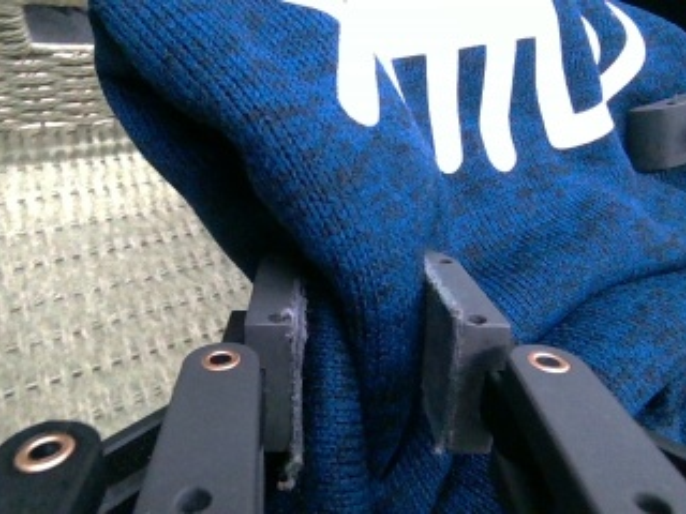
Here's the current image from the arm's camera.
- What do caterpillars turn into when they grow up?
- Butterflies or moths
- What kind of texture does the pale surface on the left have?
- A woven, wicker-like texture
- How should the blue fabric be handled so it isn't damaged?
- Gently, without snagging the threads
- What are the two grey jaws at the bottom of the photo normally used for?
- Gripping and holding things
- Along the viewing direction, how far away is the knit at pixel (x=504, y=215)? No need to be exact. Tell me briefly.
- Depth: 13 cm.
